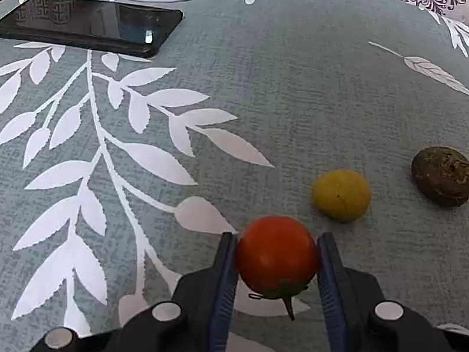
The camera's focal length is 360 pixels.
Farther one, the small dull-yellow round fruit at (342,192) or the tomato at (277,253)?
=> The small dull-yellow round fruit.
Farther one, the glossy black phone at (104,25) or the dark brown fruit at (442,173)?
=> The glossy black phone.
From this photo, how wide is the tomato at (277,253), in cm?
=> 3 cm.
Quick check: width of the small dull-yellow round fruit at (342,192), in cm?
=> 3 cm.
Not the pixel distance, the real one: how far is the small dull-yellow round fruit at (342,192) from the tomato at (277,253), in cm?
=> 7 cm.
